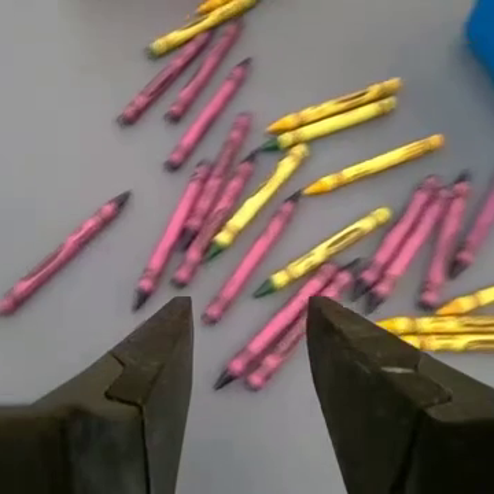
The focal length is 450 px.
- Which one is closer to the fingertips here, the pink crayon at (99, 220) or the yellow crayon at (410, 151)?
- the pink crayon
